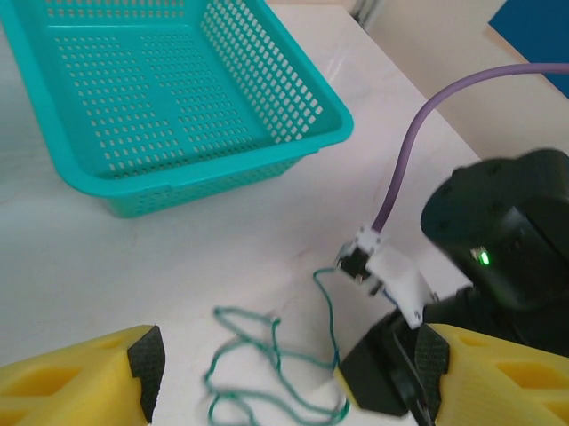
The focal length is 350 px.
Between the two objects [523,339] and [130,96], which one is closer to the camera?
[523,339]

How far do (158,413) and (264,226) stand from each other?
192 mm

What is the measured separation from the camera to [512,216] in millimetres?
152

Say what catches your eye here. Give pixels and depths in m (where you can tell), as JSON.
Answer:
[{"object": "teal basket", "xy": [223, 173], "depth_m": 0.265}, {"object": "green cable", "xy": [331, 315]}]

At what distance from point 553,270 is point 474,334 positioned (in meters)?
0.109

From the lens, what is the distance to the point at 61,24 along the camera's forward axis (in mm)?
413

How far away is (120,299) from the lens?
0.289 m

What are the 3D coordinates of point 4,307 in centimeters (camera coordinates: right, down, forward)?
(-21.0, 7.1, 25.9)

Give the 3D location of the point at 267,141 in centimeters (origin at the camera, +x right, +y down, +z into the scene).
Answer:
(-2.2, -8.7, 43.0)

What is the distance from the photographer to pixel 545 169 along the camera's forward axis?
0.152 meters

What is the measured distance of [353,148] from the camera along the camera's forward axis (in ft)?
1.610

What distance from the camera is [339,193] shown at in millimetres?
436

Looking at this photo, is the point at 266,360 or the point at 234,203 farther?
the point at 234,203

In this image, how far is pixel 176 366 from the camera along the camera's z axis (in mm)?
278

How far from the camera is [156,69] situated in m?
0.435

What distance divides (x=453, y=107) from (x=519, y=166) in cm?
58.3

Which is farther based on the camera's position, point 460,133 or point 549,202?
point 460,133

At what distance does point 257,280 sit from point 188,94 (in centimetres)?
25.0
